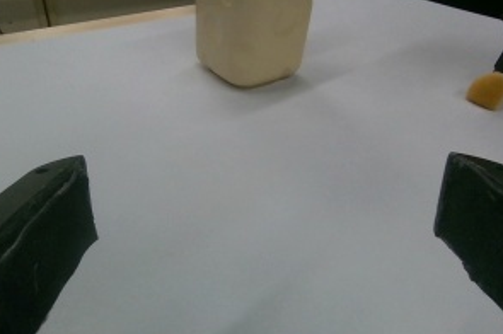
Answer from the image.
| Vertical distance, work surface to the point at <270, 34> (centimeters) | 5.0 |
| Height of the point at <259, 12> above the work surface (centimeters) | 7.0 |
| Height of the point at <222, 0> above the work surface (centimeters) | 7.3 |
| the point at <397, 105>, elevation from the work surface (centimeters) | 0.0 |
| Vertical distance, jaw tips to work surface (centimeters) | 8.0 |
